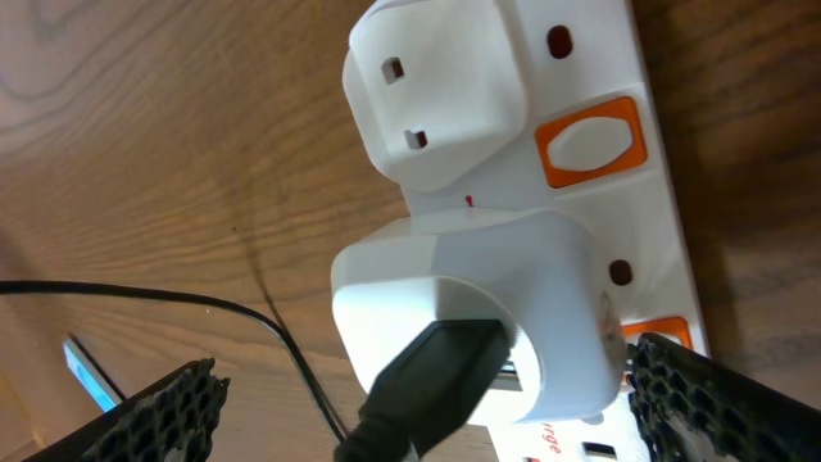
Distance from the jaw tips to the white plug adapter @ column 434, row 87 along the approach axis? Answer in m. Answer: Around 0.036 m.
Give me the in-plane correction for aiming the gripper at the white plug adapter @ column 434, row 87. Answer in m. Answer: Right 0.007 m, up 0.060 m.
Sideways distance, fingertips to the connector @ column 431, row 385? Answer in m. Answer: Right 0.004 m.
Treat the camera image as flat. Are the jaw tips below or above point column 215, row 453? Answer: Above.
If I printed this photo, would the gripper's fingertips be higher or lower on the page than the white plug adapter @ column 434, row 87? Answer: Lower.
